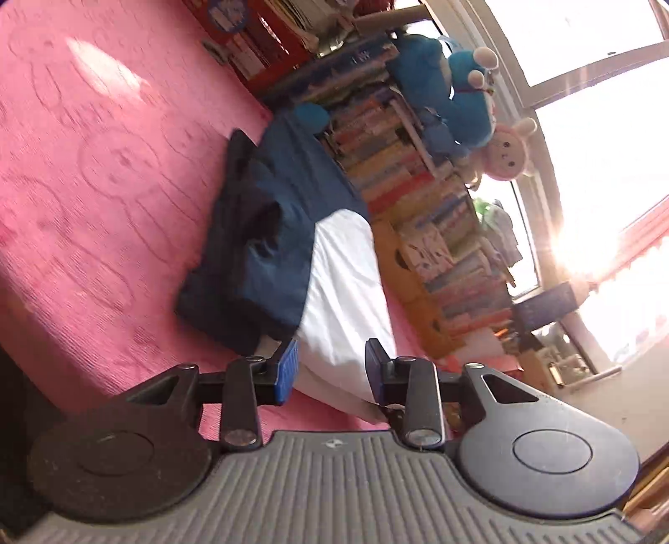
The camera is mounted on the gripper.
Camera distance of the spot at column 316, row 88?
1. 166.7 cm
2. 52.2 cm
3. 93.3 cm
4. 29.2 cm
2
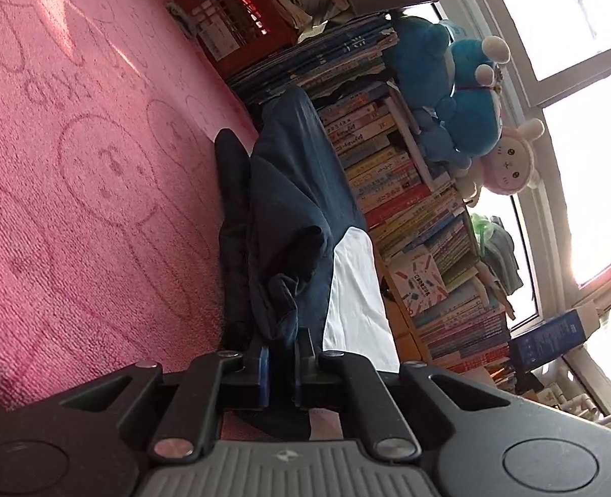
Camera distance of the spot at column 117, row 244?
1. 7.4 cm
2. 13.2 cm
2
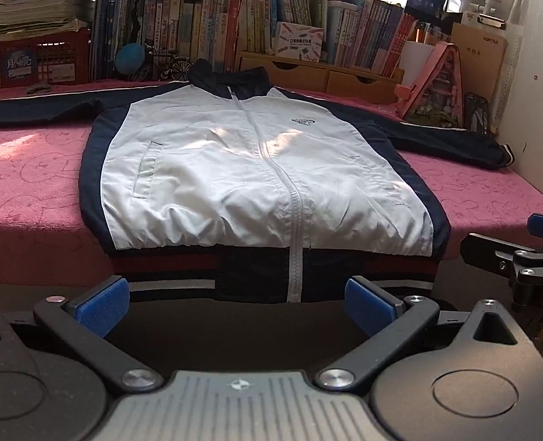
Camera distance of the spot at column 446, row 325?
1. 8.8 cm
2. 4.2 cm
1
